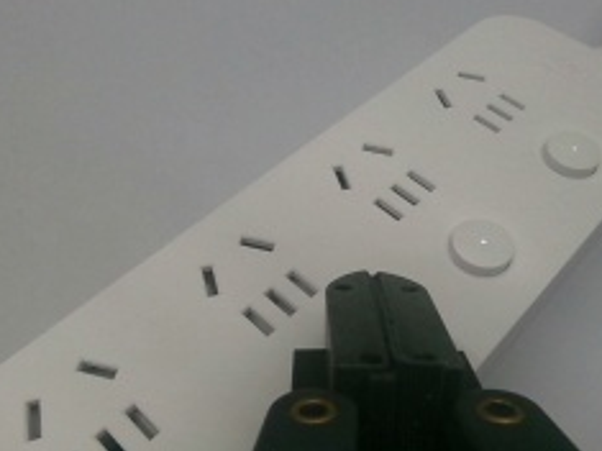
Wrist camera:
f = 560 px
* **depth to the round button:** 12.6 cm.
* **the round button width across:** 1.4 cm.
